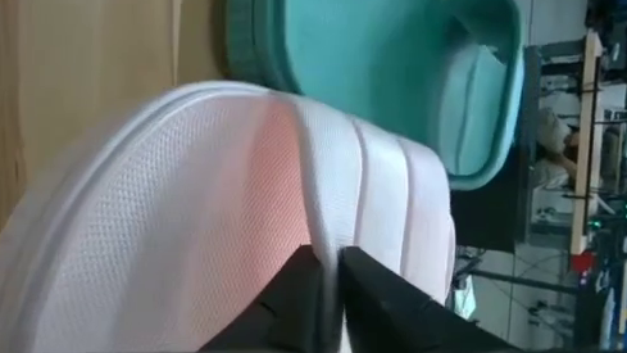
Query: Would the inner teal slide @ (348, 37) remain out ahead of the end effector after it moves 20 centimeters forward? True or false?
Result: false
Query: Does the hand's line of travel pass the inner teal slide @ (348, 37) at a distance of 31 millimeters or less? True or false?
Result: false
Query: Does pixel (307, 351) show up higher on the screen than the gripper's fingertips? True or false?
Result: false
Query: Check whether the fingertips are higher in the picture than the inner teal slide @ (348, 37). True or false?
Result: false
